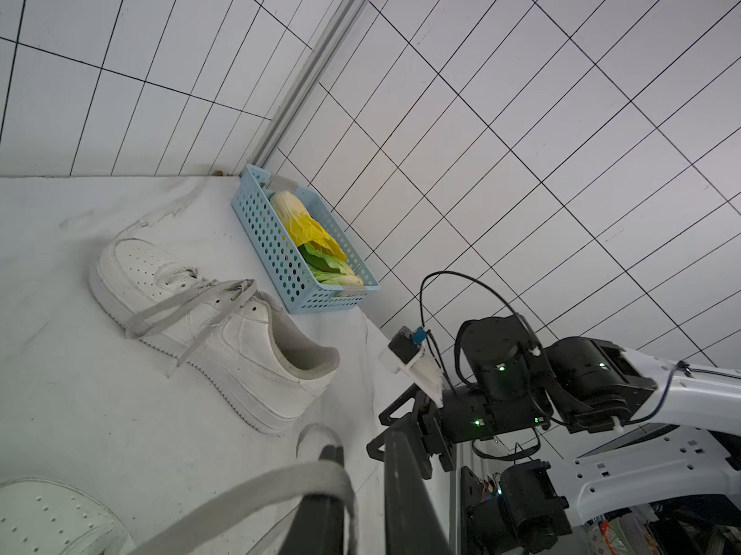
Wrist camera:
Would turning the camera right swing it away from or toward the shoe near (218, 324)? away from
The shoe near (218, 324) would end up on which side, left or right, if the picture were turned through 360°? left
